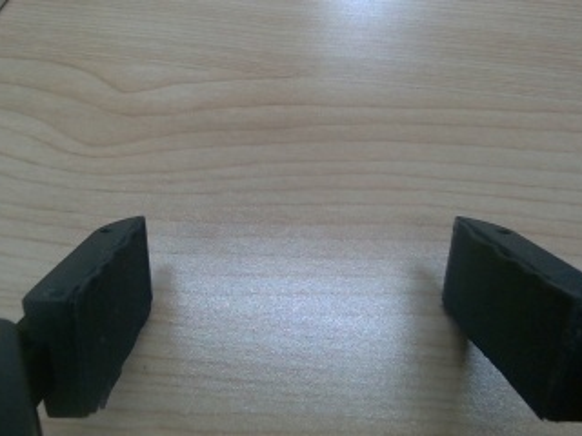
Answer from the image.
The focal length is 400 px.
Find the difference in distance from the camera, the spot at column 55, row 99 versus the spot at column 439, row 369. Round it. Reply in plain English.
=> Just about 0.03 m.
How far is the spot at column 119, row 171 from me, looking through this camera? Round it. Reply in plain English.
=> The camera is 0.12 m from the spot at column 119, row 171.
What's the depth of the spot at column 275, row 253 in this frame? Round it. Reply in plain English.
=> Depth: 0.11 m.
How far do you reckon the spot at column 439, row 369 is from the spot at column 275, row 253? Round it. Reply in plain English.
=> Estimated: 0.05 m.
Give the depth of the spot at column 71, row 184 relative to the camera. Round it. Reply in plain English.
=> 0.12 m or so.
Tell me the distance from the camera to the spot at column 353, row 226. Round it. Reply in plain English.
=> Around 0.12 m.
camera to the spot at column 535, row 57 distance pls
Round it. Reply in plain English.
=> Its depth is about 0.16 m.
